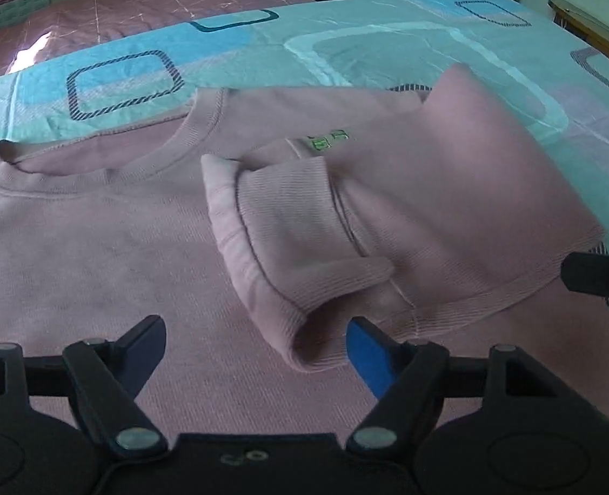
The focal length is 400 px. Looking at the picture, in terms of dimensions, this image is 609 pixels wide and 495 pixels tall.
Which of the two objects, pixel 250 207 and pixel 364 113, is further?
pixel 364 113

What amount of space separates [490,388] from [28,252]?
0.755 ft

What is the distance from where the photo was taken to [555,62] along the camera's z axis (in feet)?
1.40

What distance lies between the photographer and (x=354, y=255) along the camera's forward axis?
0.680ft

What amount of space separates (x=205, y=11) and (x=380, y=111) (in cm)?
97.7

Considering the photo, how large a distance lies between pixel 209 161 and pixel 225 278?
0.257ft

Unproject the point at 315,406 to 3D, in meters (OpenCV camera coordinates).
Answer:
(0.006, 0.068, 0.163)

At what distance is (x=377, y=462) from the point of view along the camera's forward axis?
0.06 meters

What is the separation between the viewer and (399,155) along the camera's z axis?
26.6 cm

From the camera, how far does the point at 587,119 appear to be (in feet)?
1.14

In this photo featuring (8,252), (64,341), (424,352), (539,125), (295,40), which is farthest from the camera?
(295,40)

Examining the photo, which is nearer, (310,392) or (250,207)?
(310,392)

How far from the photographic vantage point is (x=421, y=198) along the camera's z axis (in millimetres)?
243

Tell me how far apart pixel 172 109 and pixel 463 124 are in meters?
0.23

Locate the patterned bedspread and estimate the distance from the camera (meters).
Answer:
(375, 39), 0.404 meters

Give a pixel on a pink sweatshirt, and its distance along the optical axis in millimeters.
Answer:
(62, 250), 196 millimeters

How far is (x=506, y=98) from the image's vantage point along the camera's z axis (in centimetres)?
34.9

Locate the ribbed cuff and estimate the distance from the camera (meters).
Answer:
(283,207), 0.220 meters

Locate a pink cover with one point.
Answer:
(116, 7)

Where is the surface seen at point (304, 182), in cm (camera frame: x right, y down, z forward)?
(0.0, -3.7, 23.0)

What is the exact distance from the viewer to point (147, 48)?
0.37m
